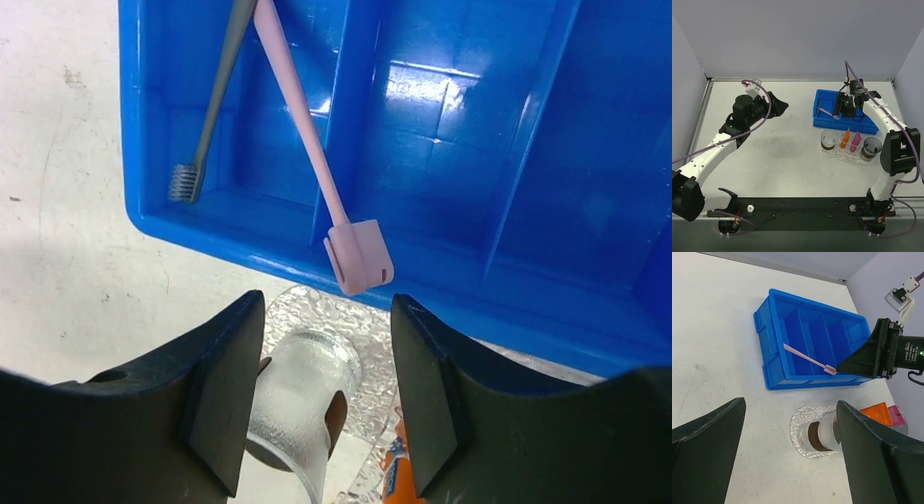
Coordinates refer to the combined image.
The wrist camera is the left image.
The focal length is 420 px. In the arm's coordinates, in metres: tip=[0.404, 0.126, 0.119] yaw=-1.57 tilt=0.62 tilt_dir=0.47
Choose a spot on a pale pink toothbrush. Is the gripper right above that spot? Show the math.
Pale pink toothbrush: at (305, 137)
Where the gripper would land: (341, 282)
Gap right in the picture ≈ -0.027 m
Gap up in the picture ≈ 0.055 m
Picture right, in the arm's axes = (cos(yaw), sin(yaw)) = (cos(-1.57), sin(-1.57)) = (0.001, -1.000)
Picture up, in the arm's axes = (-sin(yaw), cos(yaw)) = (1.000, 0.001)
Move = gap right × picture right + gap up × picture up = -0.027 × (0.001, -1.000) + 0.055 × (1.000, 0.001) = (0.055, 0.027) m
Goal = tip + move = (0.404, 0.126) + (0.055, 0.027) = (0.459, 0.153) m
Distance to move = √(0.055² + 0.027²) = 0.061 m
Lined up (within 0.02 m)? 0.061 ≥ 0.02, so no
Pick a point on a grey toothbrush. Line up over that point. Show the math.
Grey toothbrush: at (211, 110)
Where the gripper would land: (341, 282)
Gap right in the picture ≈ -0.087 m
Gap up in the picture ≈ 0.066 m
Picture right, in the arm's axes = (cos(yaw), sin(yaw)) = (cos(-1.57), sin(-1.57)) = (0.001, -1.000)
Picture up, in the arm's axes = (-sin(yaw), cos(yaw)) = (1.000, 0.001)
Move = gap right × picture right + gap up × picture up = -0.087 × (0.001, -1.000) + 0.066 × (1.000, 0.001) = (0.066, 0.087) m
Goal = tip + move = (0.404, 0.126) + (0.066, 0.087) = (0.470, 0.213) m
Distance to move = √(0.066² + 0.087²) = 0.109 m
Lined up before the move (within 0.02 m)? 0.109 ≥ 0.02, so no
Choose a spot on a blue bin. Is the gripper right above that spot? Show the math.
Blue bin: at (472, 147)
Where the gripper would land: (341, 282)
Gap right in the picture ≈ 0.046 m
Gap up in the picture ≈ 0.048 m
Picture right, in the arm's axes = (cos(yaw), sin(yaw)) = (cos(-1.57), sin(-1.57)) = (0.001, -1.000)
Picture up, in the arm's axes = (-sin(yaw), cos(yaw)) = (1.000, 0.001)
Move = gap right × picture right + gap up × picture up = 0.046 × (0.001, -1.000) + 0.048 × (1.000, 0.001) = (0.048, -0.046) m
Goal = tip + move = (0.404, 0.126) + (0.048, -0.046) = (0.452, 0.080) m
Distance to move = √(0.048² + (-0.046)²) = 0.066 m
Lined up (within 0.02 m)? 0.066 ≥ 0.02, so no
